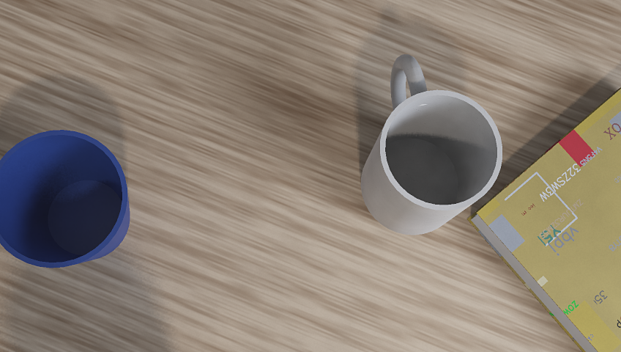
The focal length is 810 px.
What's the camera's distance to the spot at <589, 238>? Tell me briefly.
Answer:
52.1 cm, roughly.
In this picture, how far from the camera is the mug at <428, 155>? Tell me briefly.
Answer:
Roughly 55.2 cm from the viewpoint.
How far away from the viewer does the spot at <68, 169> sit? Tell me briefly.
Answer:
It's about 51.7 cm away.
